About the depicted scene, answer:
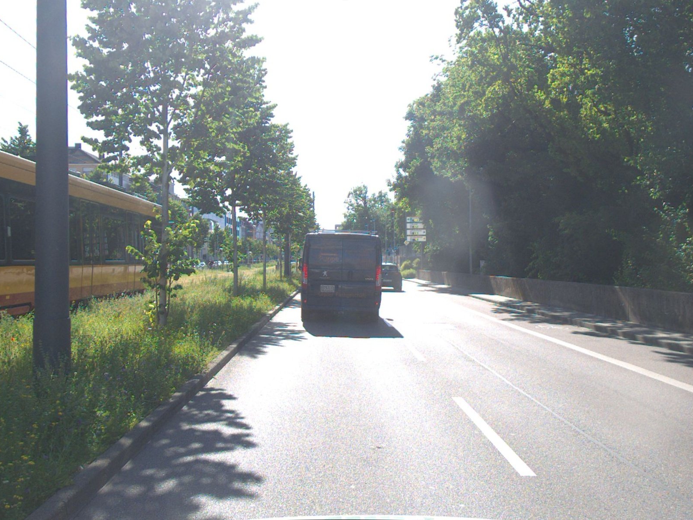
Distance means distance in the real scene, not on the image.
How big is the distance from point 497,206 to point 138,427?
30408 millimetres

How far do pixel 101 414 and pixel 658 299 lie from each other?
543 inches

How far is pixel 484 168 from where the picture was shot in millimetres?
31167

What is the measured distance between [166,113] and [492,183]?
2646 centimetres

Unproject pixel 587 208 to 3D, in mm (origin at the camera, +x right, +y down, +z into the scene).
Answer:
(8852, -1796, 25687)

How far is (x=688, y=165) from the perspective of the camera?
55.2 feet

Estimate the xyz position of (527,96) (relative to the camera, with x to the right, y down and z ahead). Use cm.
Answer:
(608, -525, 2354)

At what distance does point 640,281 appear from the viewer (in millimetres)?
18432

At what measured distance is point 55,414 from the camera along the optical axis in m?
4.77

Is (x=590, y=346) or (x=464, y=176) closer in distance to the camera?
(x=590, y=346)

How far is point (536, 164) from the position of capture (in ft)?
95.8

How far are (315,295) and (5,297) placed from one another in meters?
6.76

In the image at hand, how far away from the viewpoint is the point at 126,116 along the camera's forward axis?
12.9 metres

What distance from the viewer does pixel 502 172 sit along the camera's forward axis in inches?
1208

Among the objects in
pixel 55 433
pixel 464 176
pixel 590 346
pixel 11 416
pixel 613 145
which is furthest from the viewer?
pixel 464 176

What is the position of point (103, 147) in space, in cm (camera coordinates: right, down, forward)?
(-431, -189, 1236)

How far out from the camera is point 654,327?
1559cm

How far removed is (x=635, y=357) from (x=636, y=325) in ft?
16.6

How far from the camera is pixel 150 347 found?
9284mm

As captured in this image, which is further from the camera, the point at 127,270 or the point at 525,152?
the point at 525,152

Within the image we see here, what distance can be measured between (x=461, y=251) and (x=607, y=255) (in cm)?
2510

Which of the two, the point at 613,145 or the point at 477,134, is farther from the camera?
the point at 477,134

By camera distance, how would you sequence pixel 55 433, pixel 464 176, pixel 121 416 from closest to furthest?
pixel 55 433 → pixel 121 416 → pixel 464 176
